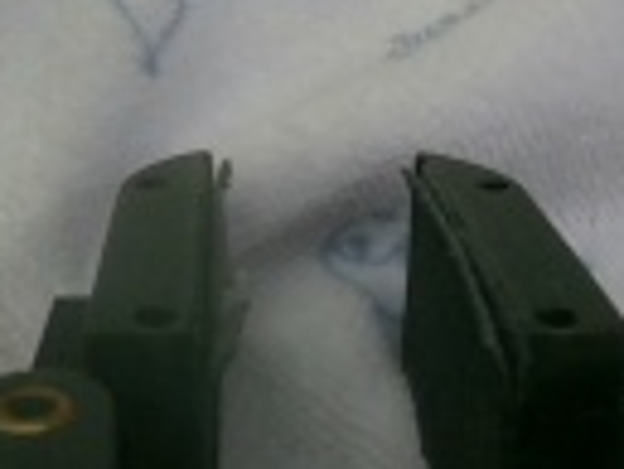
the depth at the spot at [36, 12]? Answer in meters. 0.119
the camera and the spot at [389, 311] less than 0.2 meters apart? Yes.
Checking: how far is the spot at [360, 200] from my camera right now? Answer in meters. 0.114
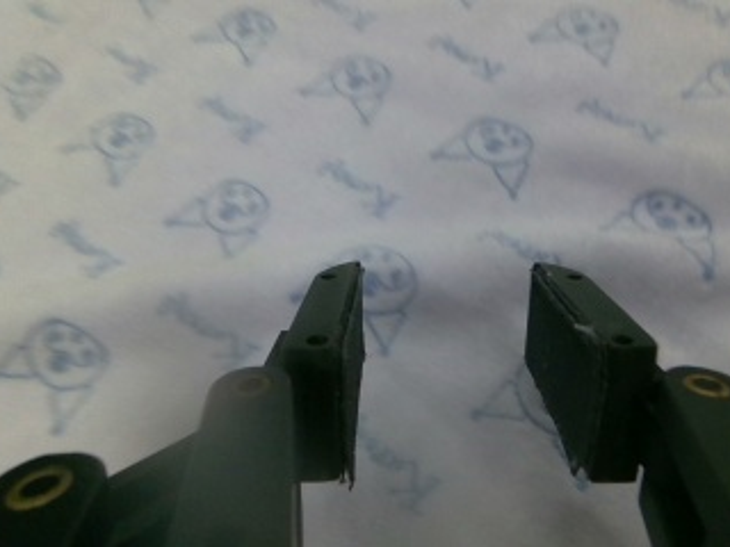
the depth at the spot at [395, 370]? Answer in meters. 0.134
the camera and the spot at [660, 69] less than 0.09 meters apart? No.
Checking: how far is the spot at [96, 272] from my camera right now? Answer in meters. 0.160
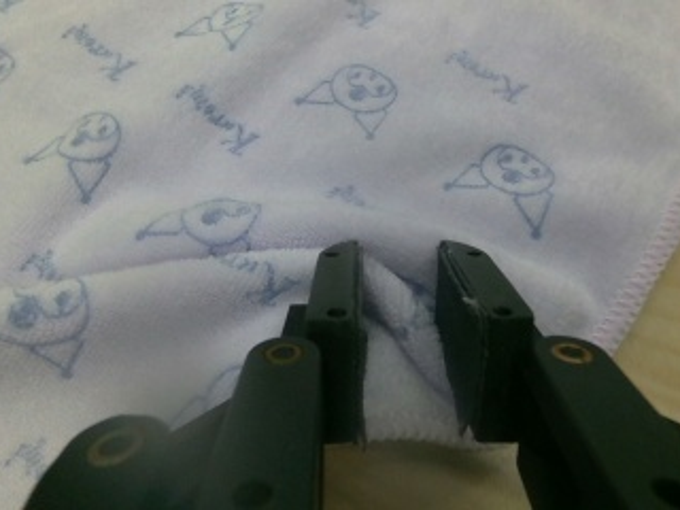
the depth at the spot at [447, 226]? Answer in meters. 0.113
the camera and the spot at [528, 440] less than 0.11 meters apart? Yes.
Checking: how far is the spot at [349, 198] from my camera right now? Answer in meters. 0.118
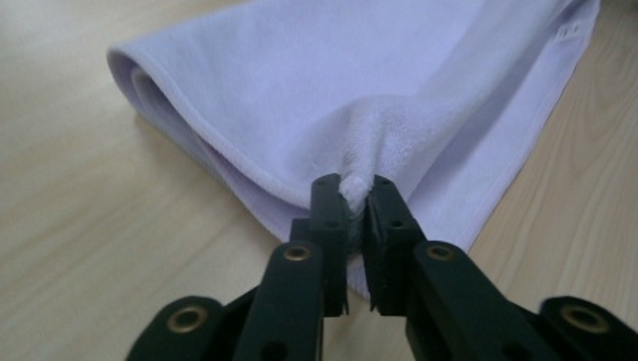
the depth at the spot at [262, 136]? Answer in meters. 0.168
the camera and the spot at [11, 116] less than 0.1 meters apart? No.
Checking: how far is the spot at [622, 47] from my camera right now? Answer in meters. 0.302
